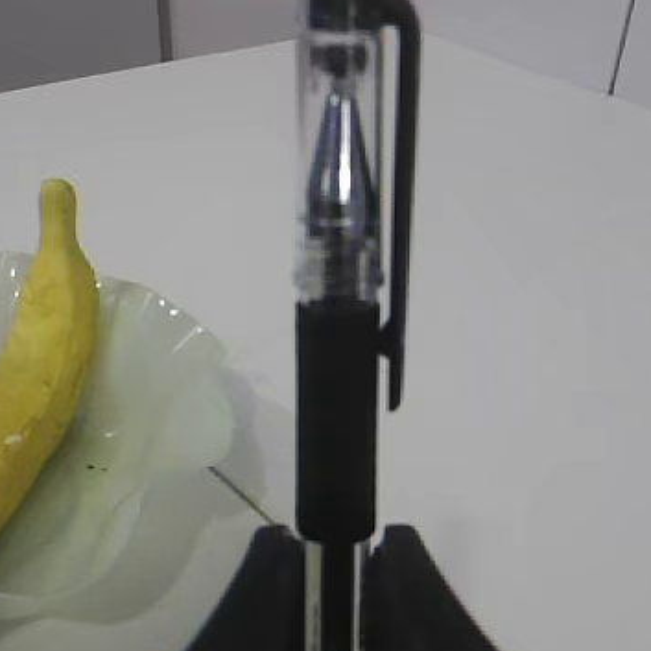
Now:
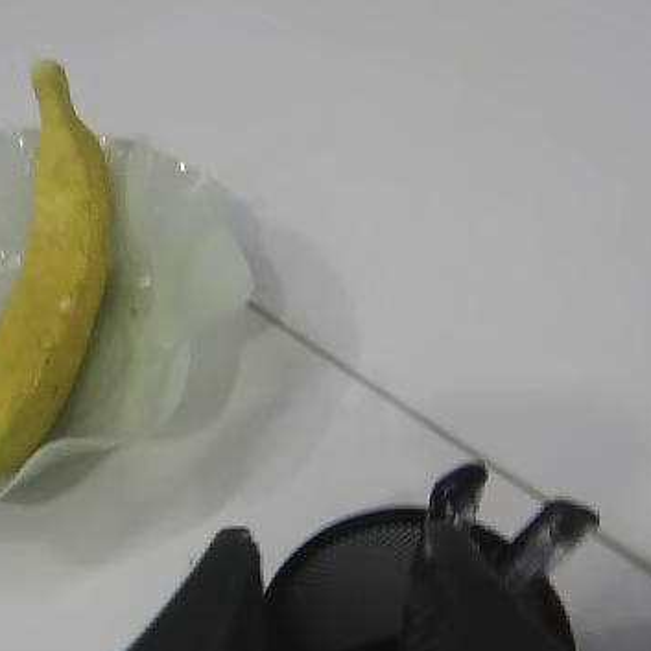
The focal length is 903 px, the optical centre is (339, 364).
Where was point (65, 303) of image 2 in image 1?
[13, 438]
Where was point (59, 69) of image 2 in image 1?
[69, 188]
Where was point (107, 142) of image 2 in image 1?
[105, 282]
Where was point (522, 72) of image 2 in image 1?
[552, 298]
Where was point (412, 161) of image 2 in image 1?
[428, 361]
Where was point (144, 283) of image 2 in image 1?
[109, 434]
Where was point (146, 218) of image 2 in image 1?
[128, 365]
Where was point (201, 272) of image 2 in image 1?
[176, 427]
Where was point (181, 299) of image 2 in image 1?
[147, 458]
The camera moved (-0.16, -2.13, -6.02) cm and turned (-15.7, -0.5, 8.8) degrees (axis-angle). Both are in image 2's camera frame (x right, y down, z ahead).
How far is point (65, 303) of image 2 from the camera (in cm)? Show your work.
In image 1: (13, 438)
Lens distortion: small
Corrected for the turn = (13, 438) rotated by (15.7, 0.5, -8.8) degrees = (16, 239)
Shift in y = 239 - 303 = -64 px
Pixels from centre = 239 - 364 = -125 px
Depth = (focal length × move down - pixels from centre × move ahead) / shift = (903 × (-2.13) - (-125) × (-6.02)) / (-64) = (-1923.39 - 752.5) / (-64) = -2675.89 / (-64) = 41.8 cm
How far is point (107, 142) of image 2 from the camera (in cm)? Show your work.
In image 1: (105, 282)
Lens distortion: small
Corrected for the turn = (105, 282) rotated by (15.7, 0.5, -8.8) degrees = (70, 61)
Shift in y = 61 - 142 = -81 px
Pixels from centre = 61 - 364 = -303 px
Depth = (focal length × move down - pixels from centre × move ahead) / shift = (903 × (-2.13) - (-303) × (-6.02)) / (-81) = (-1923.39 - 1824.06) / (-81) = -3747.45 / (-81) = 46.3 cm
